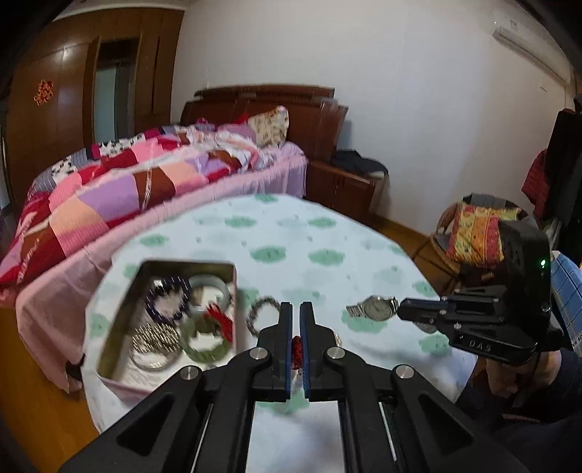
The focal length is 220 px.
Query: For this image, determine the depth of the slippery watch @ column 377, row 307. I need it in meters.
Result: 0.215
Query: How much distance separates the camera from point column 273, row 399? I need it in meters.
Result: 0.066
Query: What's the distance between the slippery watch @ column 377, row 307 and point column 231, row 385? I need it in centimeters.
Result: 18.9
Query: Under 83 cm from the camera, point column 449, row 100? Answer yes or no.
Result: No.
